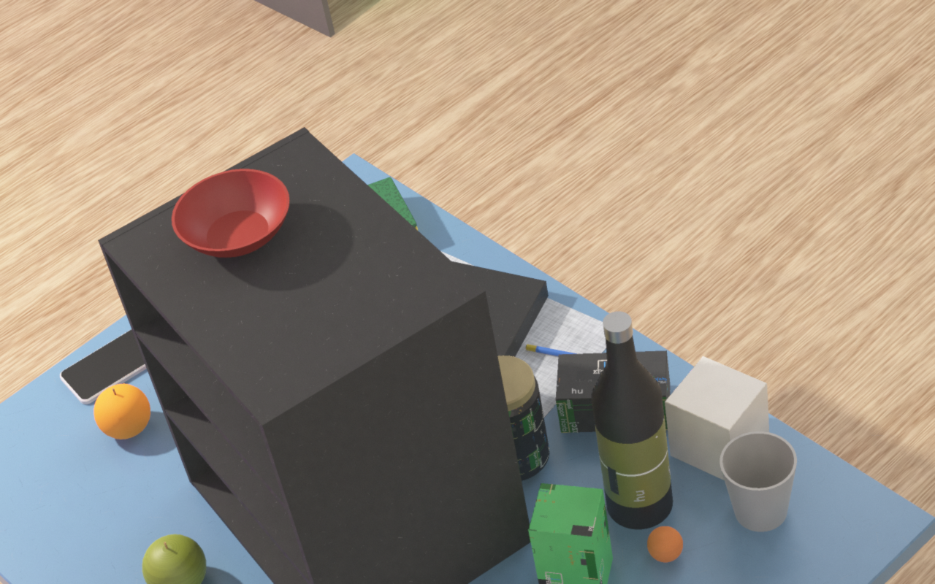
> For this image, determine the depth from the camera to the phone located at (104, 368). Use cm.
Approximately 248 cm
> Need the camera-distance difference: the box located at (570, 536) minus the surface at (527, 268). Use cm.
Approximately -47 cm
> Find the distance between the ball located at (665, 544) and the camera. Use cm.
Approximately 213 cm
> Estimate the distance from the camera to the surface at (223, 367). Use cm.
Approximately 190 cm
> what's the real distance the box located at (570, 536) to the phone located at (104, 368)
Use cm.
Approximately 74 cm
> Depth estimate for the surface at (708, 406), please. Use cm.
Approximately 218 cm
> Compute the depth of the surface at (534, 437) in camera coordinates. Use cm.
Approximately 222 cm
